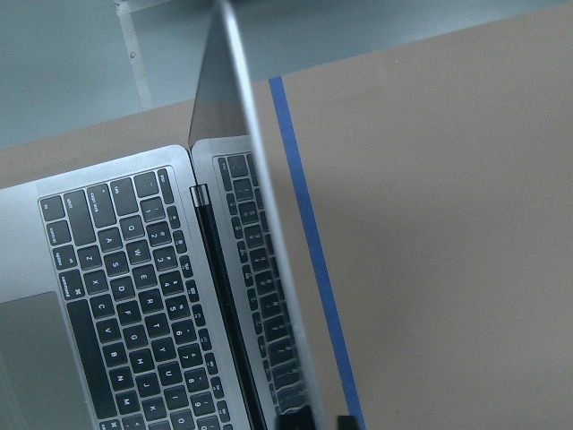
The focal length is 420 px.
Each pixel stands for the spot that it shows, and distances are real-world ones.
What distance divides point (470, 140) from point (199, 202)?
0.21m

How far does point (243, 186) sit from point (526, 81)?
223 mm

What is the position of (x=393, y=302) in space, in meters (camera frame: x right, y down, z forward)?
(0.082, 0.065, 0.317)

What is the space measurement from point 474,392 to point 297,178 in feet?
0.70

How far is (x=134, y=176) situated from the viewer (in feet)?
1.01

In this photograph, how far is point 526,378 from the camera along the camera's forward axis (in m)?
0.32

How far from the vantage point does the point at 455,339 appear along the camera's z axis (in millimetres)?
316

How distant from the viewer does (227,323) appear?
0.32 meters

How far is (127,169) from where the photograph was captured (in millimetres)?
307

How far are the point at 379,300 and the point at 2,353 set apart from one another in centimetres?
29.0

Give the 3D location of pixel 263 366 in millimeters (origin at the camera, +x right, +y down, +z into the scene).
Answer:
(-18, 116, 322)

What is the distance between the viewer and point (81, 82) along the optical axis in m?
1.13

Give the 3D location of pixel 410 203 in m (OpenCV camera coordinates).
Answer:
(0.093, -0.010, 0.313)

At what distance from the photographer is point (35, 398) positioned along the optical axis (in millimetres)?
314

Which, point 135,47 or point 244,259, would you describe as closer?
point 244,259

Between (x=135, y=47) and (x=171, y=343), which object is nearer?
(x=171, y=343)

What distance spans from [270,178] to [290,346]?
13.0 centimetres

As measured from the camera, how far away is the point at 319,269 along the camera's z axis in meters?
0.32

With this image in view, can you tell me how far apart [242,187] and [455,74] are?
0.18 m

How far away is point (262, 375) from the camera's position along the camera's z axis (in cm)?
32.2
